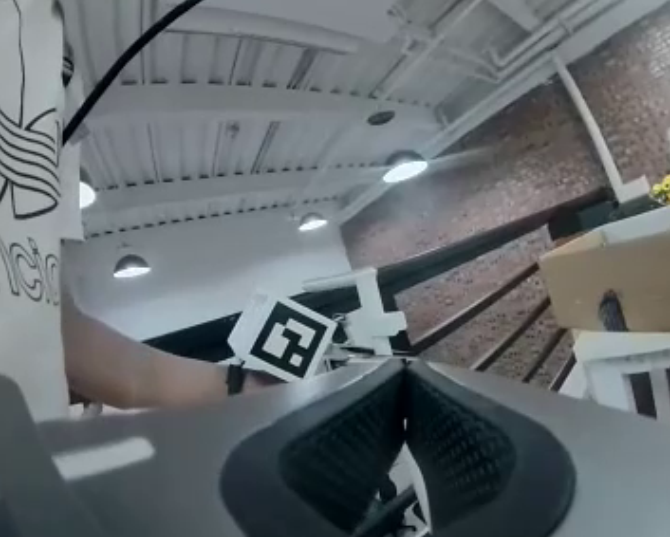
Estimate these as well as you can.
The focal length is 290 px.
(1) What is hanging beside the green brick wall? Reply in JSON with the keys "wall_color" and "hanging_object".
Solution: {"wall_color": "reddish-brown, not green", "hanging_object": "a dome-shaped ceiling lamp"}
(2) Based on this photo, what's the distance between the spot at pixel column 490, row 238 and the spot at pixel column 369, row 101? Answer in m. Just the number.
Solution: 2.65
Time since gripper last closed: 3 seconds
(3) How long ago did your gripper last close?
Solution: Your gripper last closed 3 seconds ago.
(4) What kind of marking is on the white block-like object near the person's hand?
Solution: It has a black-and-white square marker pattern, like a fiducial tag.
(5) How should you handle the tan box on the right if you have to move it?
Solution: Keep it level and move it slowly, so that anything in it doesn't tip out.
